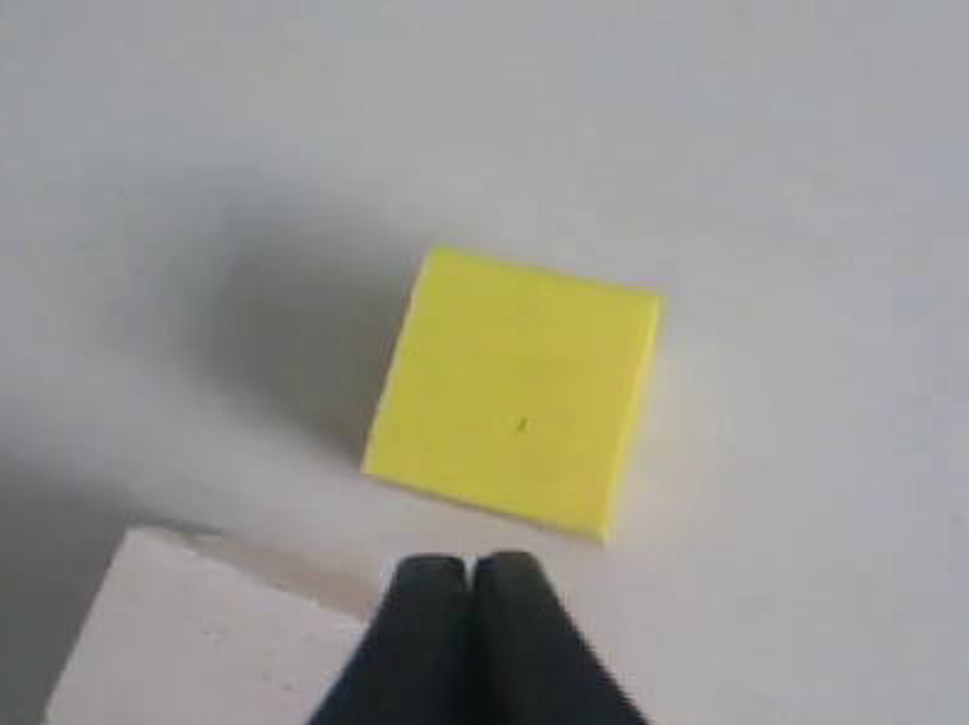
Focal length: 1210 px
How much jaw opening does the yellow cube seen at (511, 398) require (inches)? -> 2.3 inches
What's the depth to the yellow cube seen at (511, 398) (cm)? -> 29.0 centimeters
